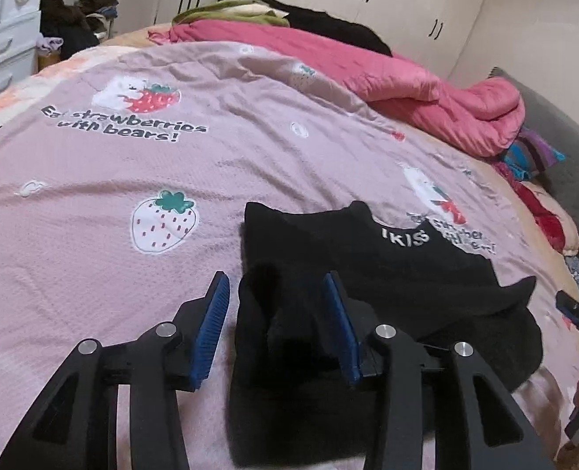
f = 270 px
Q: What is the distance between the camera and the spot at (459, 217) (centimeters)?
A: Somewhere near 45.8 cm.
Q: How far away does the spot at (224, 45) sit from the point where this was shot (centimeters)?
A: 45.9 cm from the camera.
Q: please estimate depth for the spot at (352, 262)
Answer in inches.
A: That's 10.2 in.
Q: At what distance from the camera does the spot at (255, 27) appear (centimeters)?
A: 66.4 cm or so.
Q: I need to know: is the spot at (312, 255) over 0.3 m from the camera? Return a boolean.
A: false
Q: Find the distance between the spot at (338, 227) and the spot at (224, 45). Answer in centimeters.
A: 46.5 cm or so.
